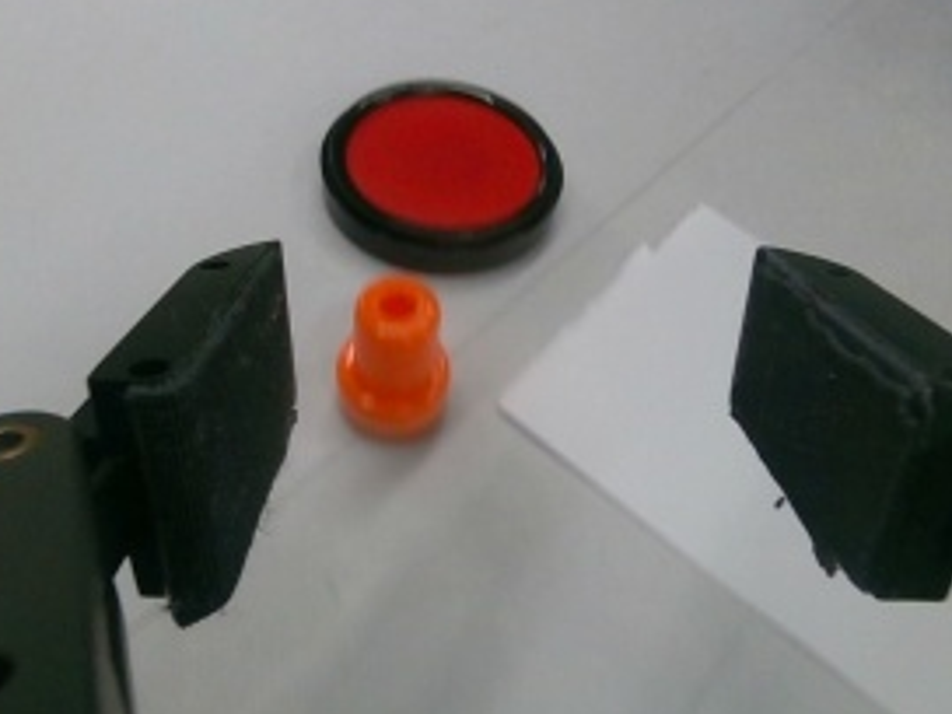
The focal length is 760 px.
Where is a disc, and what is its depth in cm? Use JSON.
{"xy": [442, 166], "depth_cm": 21.4}
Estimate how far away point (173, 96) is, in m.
0.234
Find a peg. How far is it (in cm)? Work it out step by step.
Pixel: (397, 358)
Edge pixels: (393, 278), (393, 439)
Apparent size = 439 - 278 = 161 px
Real size ≈ 3.7 cm
Distance from the camera = focal length * real size / apparent size = 760 * 3.7 / 161 = 17.5 cm
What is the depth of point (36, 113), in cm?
22.3
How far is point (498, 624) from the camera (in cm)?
15.6
